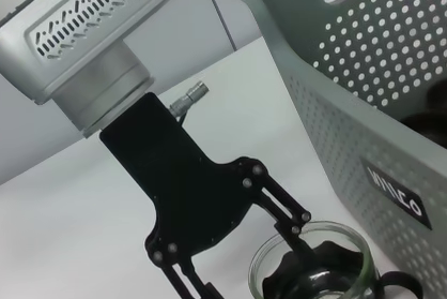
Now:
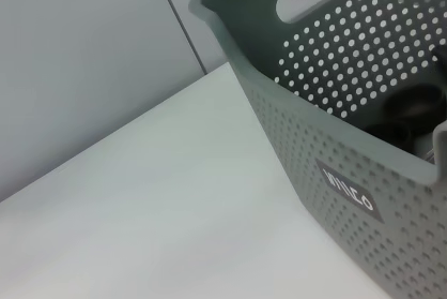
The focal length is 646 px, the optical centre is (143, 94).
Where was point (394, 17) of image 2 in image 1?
[444, 1]
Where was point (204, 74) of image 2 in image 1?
[234, 50]
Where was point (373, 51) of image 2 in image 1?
[420, 37]
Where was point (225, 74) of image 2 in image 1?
[257, 51]
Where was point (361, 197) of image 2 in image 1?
[410, 201]
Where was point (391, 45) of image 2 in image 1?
[439, 31]
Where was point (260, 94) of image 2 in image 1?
[300, 82]
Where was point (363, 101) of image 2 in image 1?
[405, 89]
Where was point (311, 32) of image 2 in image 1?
[356, 15]
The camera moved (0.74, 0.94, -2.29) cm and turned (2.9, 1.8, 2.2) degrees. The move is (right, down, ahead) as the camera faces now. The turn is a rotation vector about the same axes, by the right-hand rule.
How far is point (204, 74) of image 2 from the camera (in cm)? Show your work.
Same point in image 1: (234, 50)
Lens distortion: small
Without the rotation = (234, 50) rotated by (-2.9, -1.8, -2.2) degrees = (212, 80)
Shift in x = 212 - 204 = 8 px, too small to triangulate
Estimated depth ≈ 83.5 cm
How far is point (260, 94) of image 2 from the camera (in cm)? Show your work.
Same point in image 1: (300, 82)
Lens distortion: small
Without the rotation = (300, 82) rotated by (-2.9, -1.8, -2.2) degrees = (279, 109)
Shift in x = 279 - 260 = 19 px
Pixels from centre = 279 - 143 = 136 px
Depth = (focal length · move right - pixels from centre · move ahead) / shift = (646 · 0.74 - 136 · (-2.29)) / 19 = (478.04 - (-311.44)) / 19 = 789.48 / 19 = 41.6 cm
